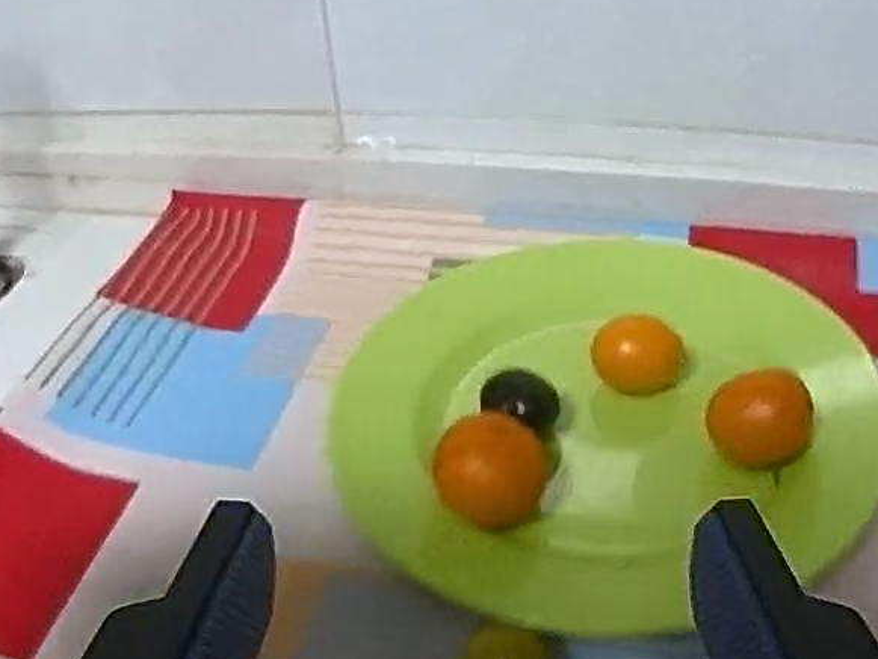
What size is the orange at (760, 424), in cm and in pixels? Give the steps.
Actual size: about 3.5 cm
Opposite edges: (760, 371), (760, 469)
Apparent size = 469 - 371 = 98 px
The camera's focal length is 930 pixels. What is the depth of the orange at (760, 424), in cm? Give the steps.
Depth = focal length * actual size / apparent size = 930 * 3.5 / 98 = 33.2 cm
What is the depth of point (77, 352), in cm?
40.5
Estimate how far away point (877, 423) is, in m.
0.324
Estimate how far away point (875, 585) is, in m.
0.286
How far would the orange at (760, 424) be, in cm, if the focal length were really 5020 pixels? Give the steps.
Depth = focal length * actual size / apparent size = 5020 * 3.5 / 98 = 179.3 cm
